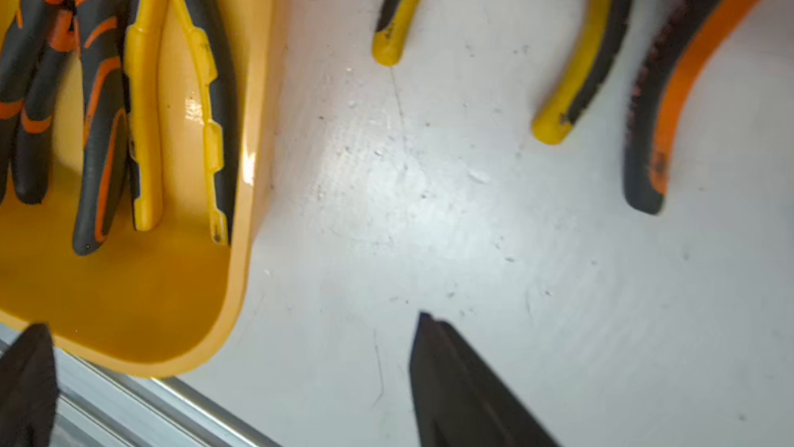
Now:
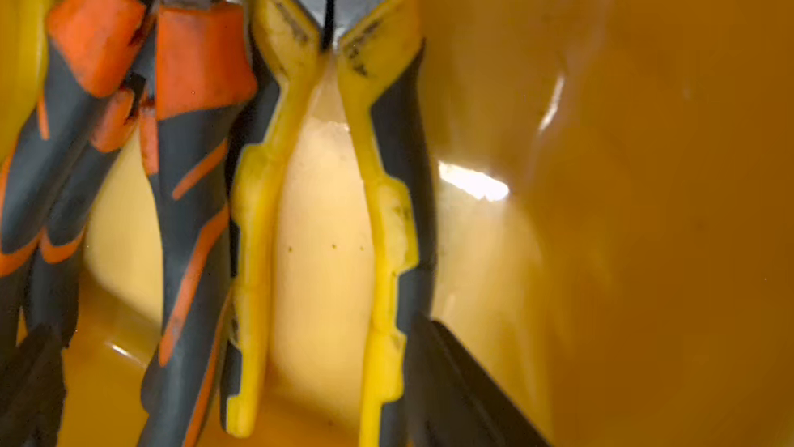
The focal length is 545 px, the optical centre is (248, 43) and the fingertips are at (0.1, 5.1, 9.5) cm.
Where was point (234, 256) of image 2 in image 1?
[127, 96]
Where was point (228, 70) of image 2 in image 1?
out of view
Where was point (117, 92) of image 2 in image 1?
[60, 8]
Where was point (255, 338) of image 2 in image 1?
[148, 159]
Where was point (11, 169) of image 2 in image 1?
[3, 49]
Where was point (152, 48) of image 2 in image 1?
out of view
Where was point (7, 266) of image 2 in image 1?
[1, 112]
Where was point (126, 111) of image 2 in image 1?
[67, 25]
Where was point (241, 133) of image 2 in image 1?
[123, 18]
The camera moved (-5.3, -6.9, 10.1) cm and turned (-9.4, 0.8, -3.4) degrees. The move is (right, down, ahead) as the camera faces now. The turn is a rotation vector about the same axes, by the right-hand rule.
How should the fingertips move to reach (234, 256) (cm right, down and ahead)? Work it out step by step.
Match in image 1: (127, 96)
Lens distortion: small
Without the rotation = (127, 96) rotated by (9.4, -0.8, 3.4) degrees = (119, -1)
Disparity in y = -1 − 256 = -257 px
Pixels from centre = -1 − 43 = -44 px
Depth = (focal length × move down − pixels from centre × move ahead) / disparity = (545 × (-6.9) − (-44) × 10.1) / (-257) = (-3760.5 − (-444.4)) / (-257) = -3316.1 / (-257) = 12.9 cm
Right of the camera ≈ -0.3 cm
Down from the camera ≈ 4.7 cm
From the fingertips = (right, down, depth) − fingertips = (-0.3, 4.7, 12.9) − (0.1, 5.1, 9.5) = (-0.4, -0.4, 3.4) cm
Between the fingers? no
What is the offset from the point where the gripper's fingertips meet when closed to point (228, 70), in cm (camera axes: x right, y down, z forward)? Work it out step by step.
Match in image 1: out of view, so can't triangulate
Estimated depth ≈ 11.0 cm
Right of the camera = (x − centre x) × depth / focal length = (228 − 248) × 11.0 / 545 = -0.4 cm
Down from the camera = (y − centre y) × depth / focal length = (70 − 43) × 11.0 / 545 = 0.5 cm
From the fingertips = (right, down, depth) − fingertips = (-0.4, 0.5, 11.0) − (0.1, 5.1, 9.5) = (-0.5, -4.6, 1.5) cm
Between the fingers? no
